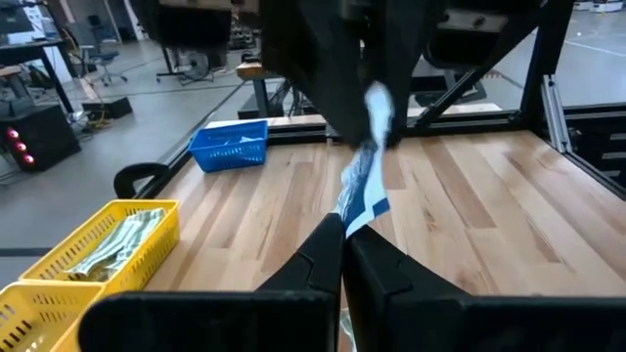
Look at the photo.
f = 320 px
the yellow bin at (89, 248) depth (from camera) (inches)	16.3
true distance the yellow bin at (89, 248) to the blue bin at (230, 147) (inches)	11.2
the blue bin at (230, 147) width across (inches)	5.6
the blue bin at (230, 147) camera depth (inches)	24.2
